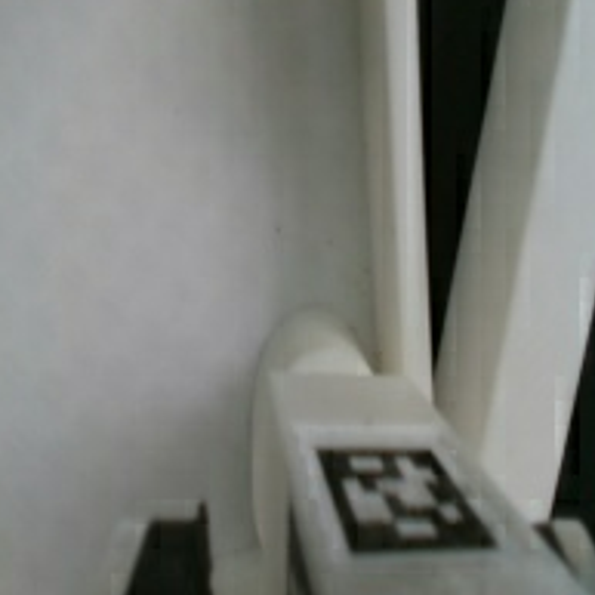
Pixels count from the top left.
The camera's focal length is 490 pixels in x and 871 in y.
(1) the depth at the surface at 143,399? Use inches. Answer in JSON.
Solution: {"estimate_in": 5.1}
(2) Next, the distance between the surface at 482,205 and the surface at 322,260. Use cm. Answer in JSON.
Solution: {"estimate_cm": 4.3}
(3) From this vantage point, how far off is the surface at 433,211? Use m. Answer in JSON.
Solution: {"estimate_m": 0.135}
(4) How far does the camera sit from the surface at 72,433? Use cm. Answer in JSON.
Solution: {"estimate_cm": 12.7}
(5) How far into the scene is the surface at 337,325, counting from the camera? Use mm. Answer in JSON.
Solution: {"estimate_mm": 131}
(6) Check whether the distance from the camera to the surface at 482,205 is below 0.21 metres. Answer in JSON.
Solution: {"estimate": true}
